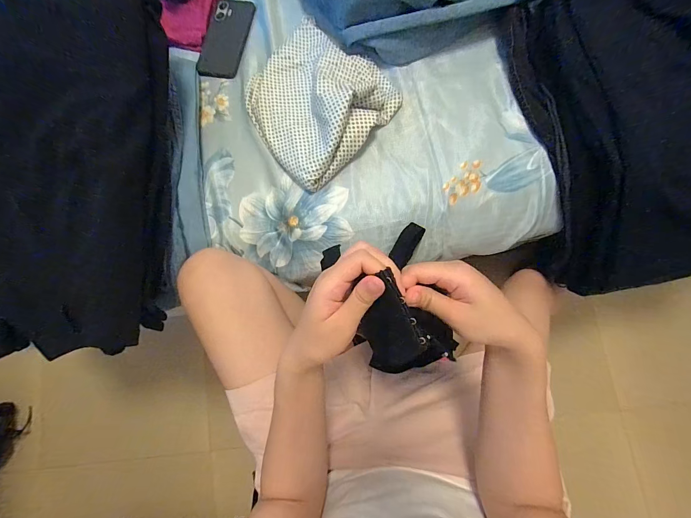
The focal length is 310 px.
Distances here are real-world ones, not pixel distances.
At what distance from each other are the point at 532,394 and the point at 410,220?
290 millimetres

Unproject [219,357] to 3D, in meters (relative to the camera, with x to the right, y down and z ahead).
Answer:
(-0.171, 0.132, 0.415)

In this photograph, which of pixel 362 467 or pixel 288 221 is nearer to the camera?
pixel 362 467

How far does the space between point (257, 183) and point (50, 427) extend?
1.223 metres

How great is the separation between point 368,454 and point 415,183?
1.277ft

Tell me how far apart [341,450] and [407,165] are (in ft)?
1.381

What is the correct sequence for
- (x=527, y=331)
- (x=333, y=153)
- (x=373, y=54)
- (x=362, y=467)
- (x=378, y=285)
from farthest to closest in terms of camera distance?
(x=373, y=54) > (x=333, y=153) > (x=362, y=467) > (x=527, y=331) > (x=378, y=285)

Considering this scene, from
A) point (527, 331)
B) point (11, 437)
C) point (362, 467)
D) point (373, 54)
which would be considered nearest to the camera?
point (527, 331)

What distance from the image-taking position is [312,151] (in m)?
0.486

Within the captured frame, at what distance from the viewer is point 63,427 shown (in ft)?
3.477

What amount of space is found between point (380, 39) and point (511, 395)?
21.62 inches

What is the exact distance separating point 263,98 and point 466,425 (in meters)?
0.581

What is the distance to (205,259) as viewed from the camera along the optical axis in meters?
0.432

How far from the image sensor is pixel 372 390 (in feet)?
1.514

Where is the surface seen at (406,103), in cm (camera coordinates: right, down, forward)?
(10.3, -26.3, 52.2)

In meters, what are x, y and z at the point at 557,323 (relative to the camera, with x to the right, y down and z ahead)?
(0.653, 0.199, 0.971)

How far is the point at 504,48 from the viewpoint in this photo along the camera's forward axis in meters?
0.506

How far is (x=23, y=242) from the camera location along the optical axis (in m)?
0.418

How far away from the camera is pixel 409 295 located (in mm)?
260

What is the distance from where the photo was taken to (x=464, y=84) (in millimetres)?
510

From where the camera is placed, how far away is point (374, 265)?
0.245 metres

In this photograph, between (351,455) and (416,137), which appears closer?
(351,455)

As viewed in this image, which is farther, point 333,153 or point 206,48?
point 206,48
